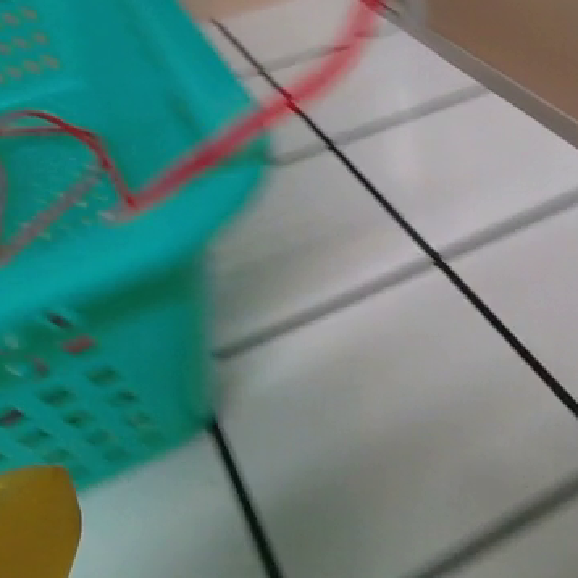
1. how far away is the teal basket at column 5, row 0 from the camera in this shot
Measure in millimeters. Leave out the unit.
355
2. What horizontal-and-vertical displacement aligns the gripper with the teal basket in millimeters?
left by 209 and up by 45
